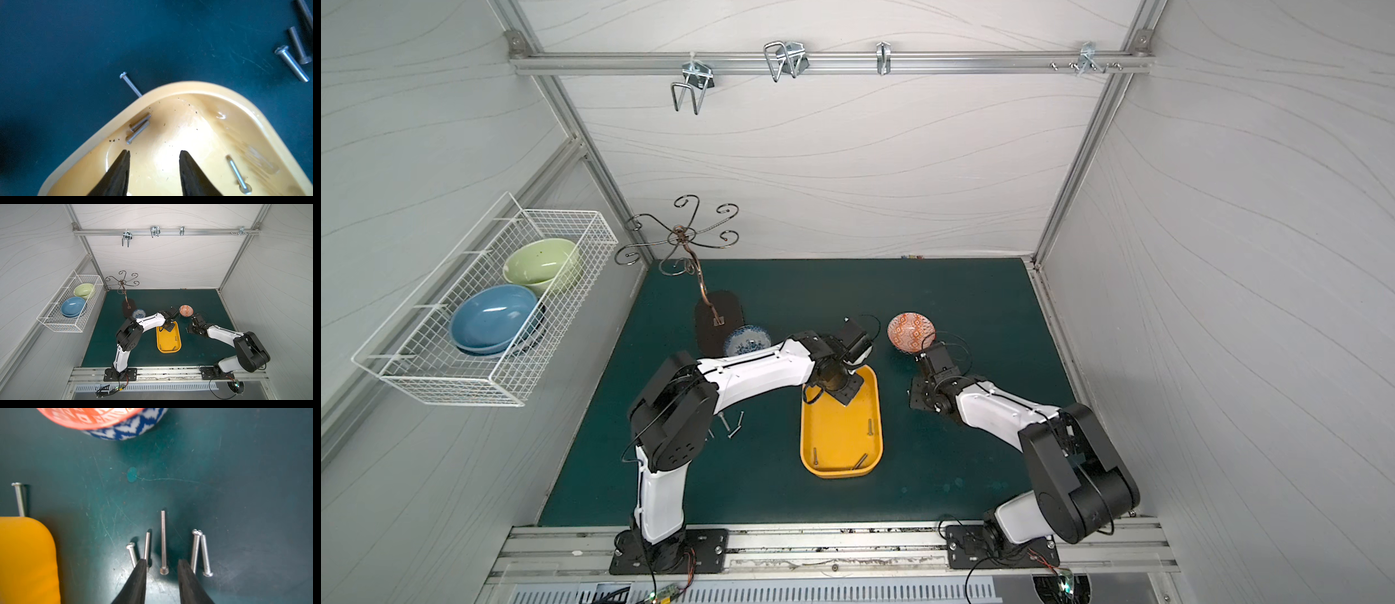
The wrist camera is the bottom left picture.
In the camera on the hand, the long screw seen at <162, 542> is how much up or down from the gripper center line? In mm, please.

7 millimetres up.

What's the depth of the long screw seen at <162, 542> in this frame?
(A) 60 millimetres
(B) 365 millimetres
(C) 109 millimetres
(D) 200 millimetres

C

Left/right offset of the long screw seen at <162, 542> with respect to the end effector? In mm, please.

3 millimetres right.

